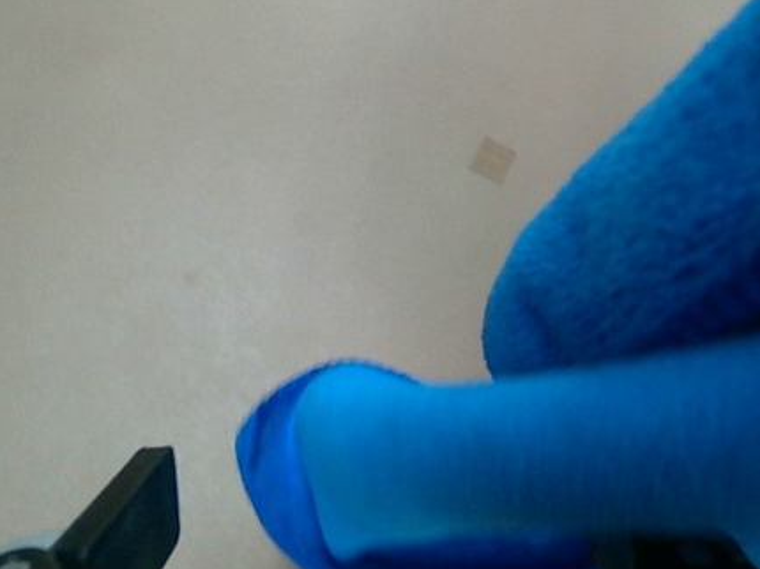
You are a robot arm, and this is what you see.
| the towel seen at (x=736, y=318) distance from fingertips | 3.8 inches |
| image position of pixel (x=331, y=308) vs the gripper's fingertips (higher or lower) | higher |
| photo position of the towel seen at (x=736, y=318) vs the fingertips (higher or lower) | higher |
